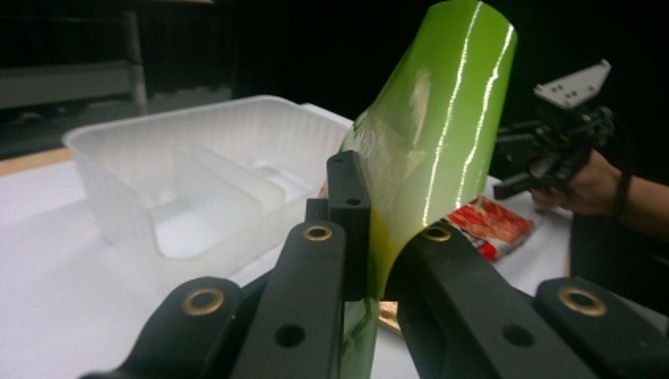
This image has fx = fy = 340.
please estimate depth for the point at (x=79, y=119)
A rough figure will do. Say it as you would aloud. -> One hundred eighty-three centimetres.
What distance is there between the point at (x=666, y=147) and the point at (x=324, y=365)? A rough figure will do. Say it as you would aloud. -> Ninety-five centimetres.
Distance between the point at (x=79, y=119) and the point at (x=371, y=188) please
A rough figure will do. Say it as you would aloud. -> Two hundred twenty-five centimetres.
